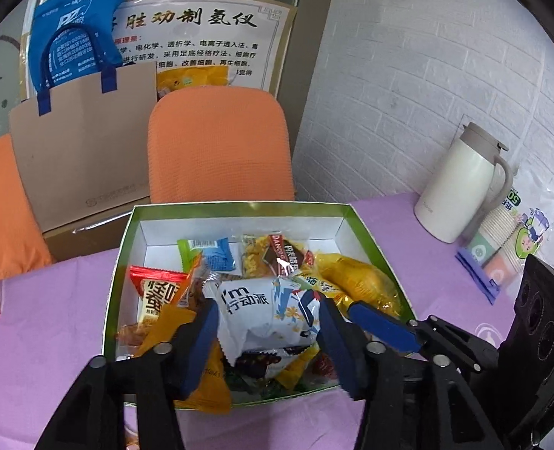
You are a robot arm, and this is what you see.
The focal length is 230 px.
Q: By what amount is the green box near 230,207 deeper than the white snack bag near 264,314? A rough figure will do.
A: 13 centimeters.
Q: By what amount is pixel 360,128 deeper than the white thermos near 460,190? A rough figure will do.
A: 33 centimeters.
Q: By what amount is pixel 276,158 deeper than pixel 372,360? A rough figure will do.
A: 52 centimeters.
